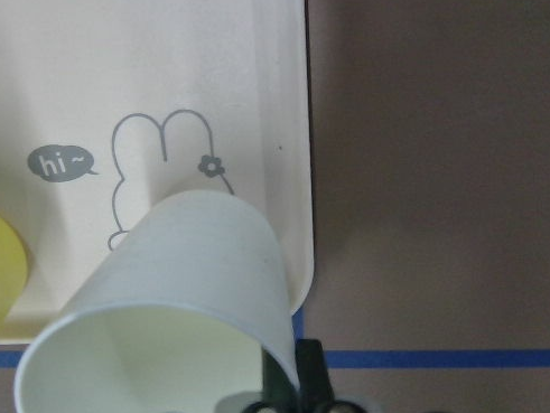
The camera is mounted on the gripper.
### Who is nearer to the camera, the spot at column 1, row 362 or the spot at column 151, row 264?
The spot at column 151, row 264 is closest.

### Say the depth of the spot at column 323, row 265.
Estimated at 23.1 cm.

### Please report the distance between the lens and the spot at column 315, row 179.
Roughly 21.7 cm.

